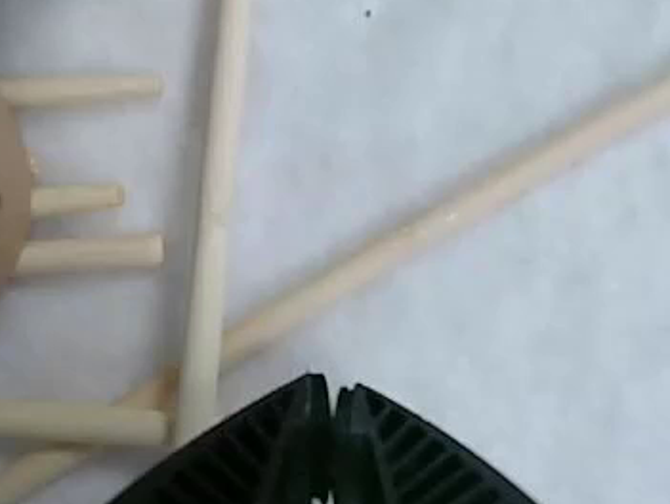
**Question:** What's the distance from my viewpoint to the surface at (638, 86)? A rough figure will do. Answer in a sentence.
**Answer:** The camera sees the surface at (638, 86) at a depth of 14 cm.

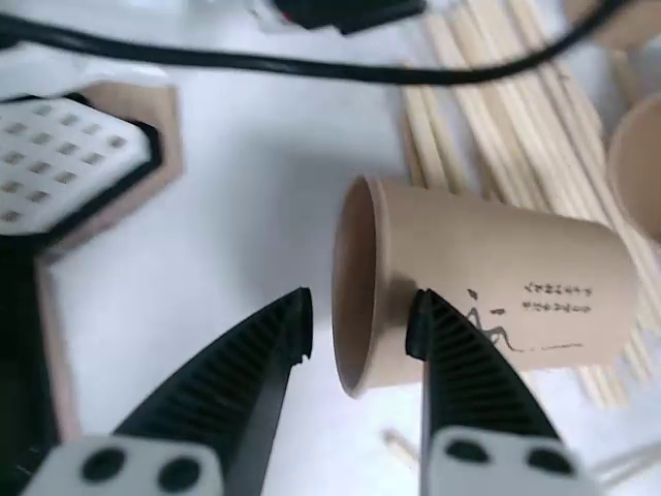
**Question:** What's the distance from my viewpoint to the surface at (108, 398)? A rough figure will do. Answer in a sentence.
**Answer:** The camera sees the surface at (108, 398) at a depth of 17 cm.

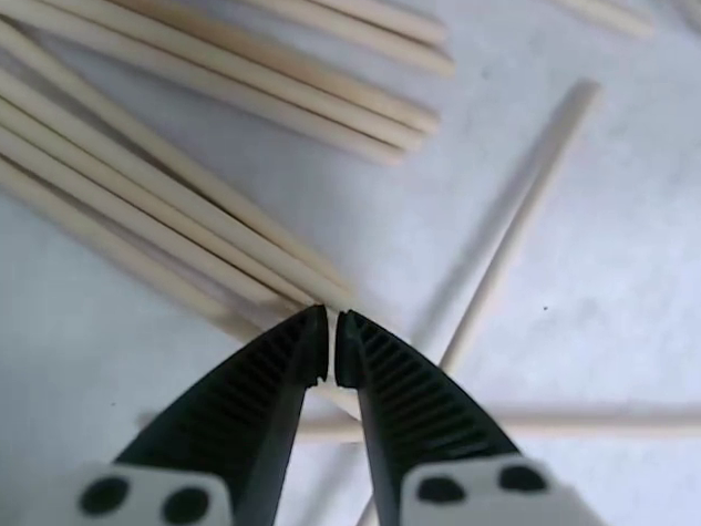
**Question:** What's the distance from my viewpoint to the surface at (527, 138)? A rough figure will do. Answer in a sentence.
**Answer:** The camera sees the surface at (527, 138) at a depth of 14 cm.

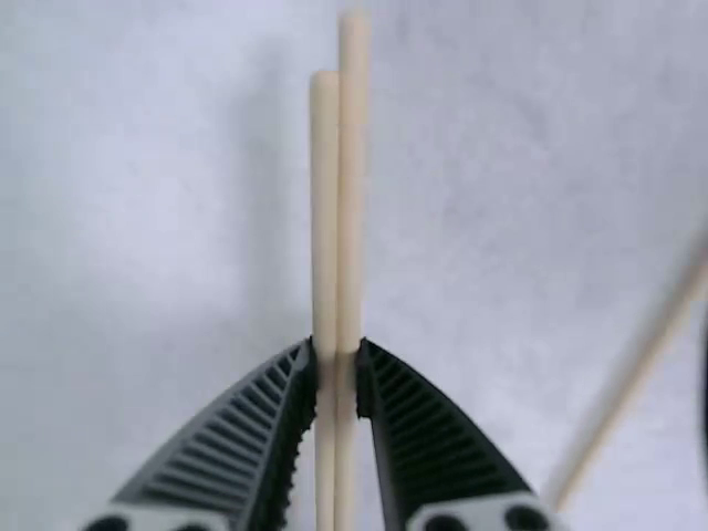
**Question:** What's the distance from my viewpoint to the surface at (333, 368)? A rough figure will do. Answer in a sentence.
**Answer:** The camera sees the surface at (333, 368) at a depth of 13 cm.

